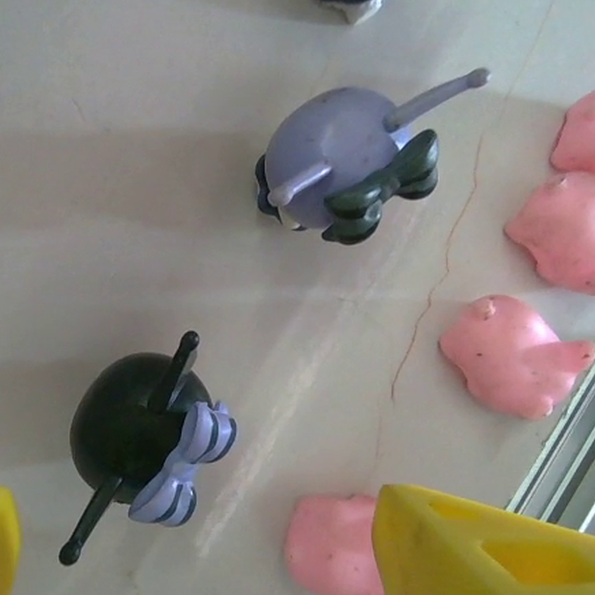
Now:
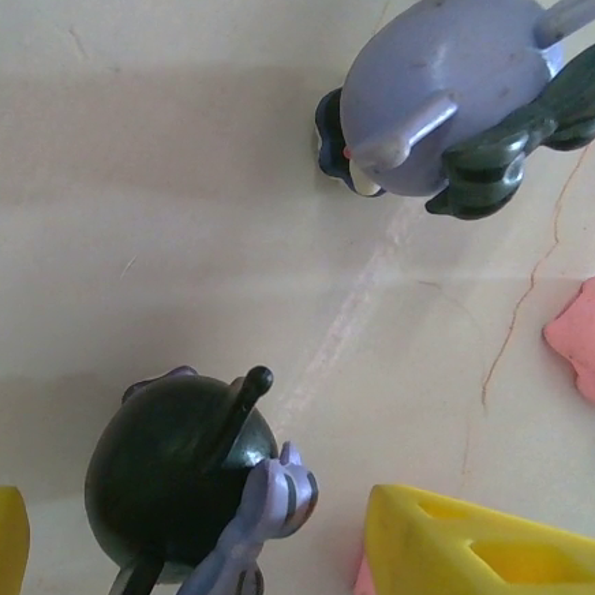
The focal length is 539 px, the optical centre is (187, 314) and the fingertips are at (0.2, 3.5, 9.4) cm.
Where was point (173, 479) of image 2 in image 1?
[134, 418]
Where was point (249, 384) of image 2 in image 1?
[183, 342]
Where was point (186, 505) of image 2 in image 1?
[142, 437]
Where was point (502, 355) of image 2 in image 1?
[406, 360]
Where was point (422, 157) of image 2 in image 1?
[315, 201]
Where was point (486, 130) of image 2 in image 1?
[356, 184]
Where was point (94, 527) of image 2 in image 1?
[78, 458]
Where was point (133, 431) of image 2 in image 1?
[105, 388]
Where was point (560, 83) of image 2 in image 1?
[401, 156]
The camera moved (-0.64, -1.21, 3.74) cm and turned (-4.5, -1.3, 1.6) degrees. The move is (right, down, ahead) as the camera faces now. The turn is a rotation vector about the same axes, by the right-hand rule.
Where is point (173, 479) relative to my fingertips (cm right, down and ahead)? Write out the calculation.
Match in image 1: (134, 418)
Lens distortion: small
Corrected for the turn = (134, 418) rotated by (4.5, 1.3, -1.6) degrees = (149, 376)
Shift in y = 376 - 479 = -103 px
Pixels from centre = 376 - 314 = 62 px
Depth = (focal length × move down - pixels from centre × move ahead) / shift = (539 × (-1.21) - 62 × 3.74) / (-103) = (-652.19 - 231.88) / (-103) = -884.07 / (-103) = 8.6 cm
Right of the camera = (x - centre x) × depth / focal length = (173 - 187) × 8.6 / 539 = -0.2 cm
Down from the camera = (y - centre y) × depth / focal length = (479 - 314) × 8.6 / 539 = 2.6 cm
Offset = (right, down, depth) - fingertips = (-0.2, 2.6, 8.6) - (0.2, 3.5, 9.4) = (-0.4, -0.9, -0.8) cm
If I closed now, would that point be between the fingertips? maybe
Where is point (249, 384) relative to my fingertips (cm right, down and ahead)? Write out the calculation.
Match in image 1: (183, 342)
Lens distortion: small
Corrected for the turn = (183, 342) rotated by (4.5, 1.3, -1.6) degrees = (195, 300)
Shift in y = 300 - 384 = -84 px
Pixels from centre = 300 - 314 = -14 px
Depth = (focal length × move down - pixels from centre × move ahead) / shift = (539 × (-1.21) - (-14) × 3.74) / (-84) = (-652.19 - (-52.36)) / (-84) = -599.83 / (-84) = 7.1 cm
Right of the camera = (x - centre x) × depth / focal length = (249 - 187) × 7.1 / 539 = 0.8 cm
Down from the camera = (y - centre y) × depth / focal length = (384 - 314) × 7.1 / 539 = 0.9 cm
Offset = (right, down, depth) - fingertips = (0.8, 0.9, 7.1) - (0.2, 3.5, 9.4) = (0.6, -2.6, -2.3) cm
If I closed now, would that point be between the fingertips? no
